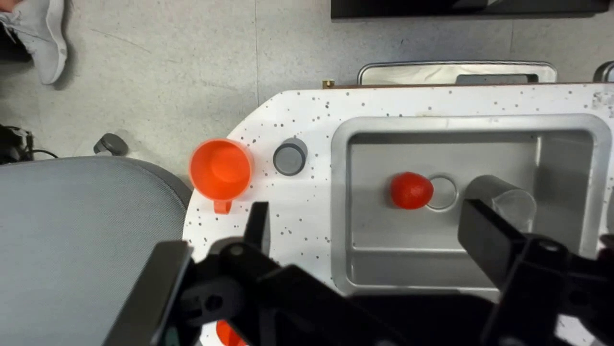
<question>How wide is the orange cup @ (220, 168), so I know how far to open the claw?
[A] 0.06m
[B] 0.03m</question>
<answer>A</answer>
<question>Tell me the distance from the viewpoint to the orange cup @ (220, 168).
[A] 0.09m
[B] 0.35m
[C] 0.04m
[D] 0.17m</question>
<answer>B</answer>
